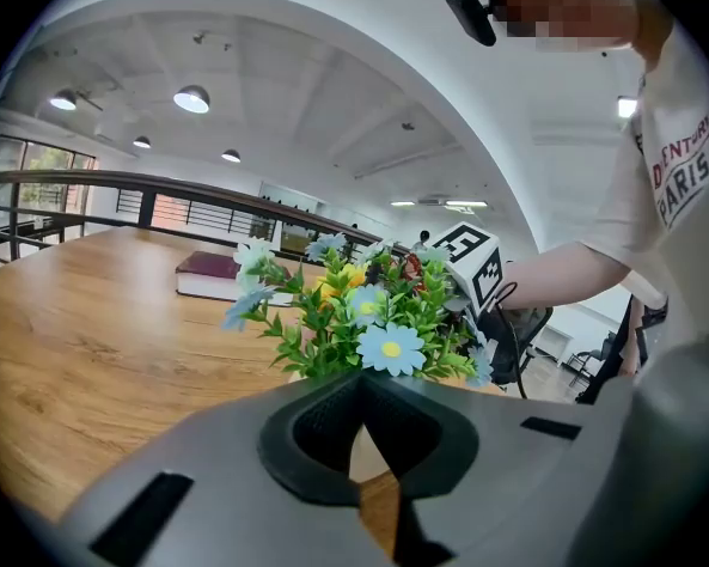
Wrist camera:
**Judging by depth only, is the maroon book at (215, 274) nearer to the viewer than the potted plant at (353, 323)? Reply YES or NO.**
NO.

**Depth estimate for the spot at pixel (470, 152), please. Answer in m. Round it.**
1.26m.

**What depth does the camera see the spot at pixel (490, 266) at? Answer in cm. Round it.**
16cm.

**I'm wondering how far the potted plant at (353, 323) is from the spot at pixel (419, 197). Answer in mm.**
6107mm.

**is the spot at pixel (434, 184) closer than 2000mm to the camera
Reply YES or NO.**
NO.

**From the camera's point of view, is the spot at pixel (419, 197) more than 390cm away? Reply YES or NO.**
YES.

